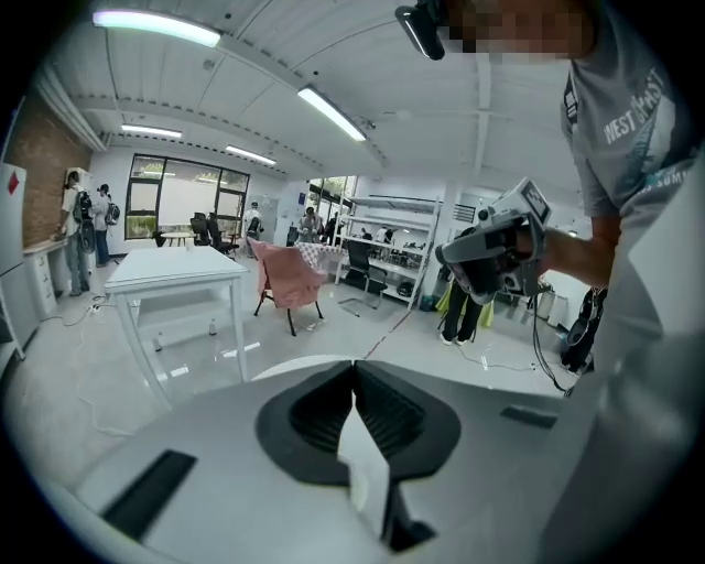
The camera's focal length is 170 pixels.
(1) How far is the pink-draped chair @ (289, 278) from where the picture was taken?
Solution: About 136 centimetres.
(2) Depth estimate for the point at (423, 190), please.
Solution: Its depth is about 614 centimetres.
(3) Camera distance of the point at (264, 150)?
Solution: It's roughly 284 centimetres from the lens.
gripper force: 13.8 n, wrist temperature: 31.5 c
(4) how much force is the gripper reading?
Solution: the gripper force reads 13.8 n.
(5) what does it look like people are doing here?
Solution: someone seems to be using handheld gripper devices, maybe to record a demonstration, though the exact task isn't clear.
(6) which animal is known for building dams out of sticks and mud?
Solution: the beaver
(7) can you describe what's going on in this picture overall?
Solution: it's a fisheye view of a bright, white room with tables, chairs, shelves and several people standing around in the background. on the right, someone in a grey t-shirt is holding a grey handheld device. dark gripper jaws stick into the view at the bottom, over a pale surface.
